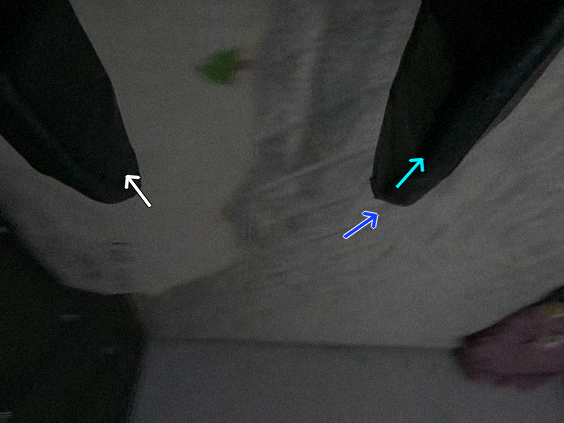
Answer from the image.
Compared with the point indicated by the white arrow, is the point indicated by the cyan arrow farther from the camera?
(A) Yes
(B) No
B
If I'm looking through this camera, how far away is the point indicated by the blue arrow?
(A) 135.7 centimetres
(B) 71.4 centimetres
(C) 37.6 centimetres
B
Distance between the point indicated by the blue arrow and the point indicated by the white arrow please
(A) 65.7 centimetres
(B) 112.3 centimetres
A
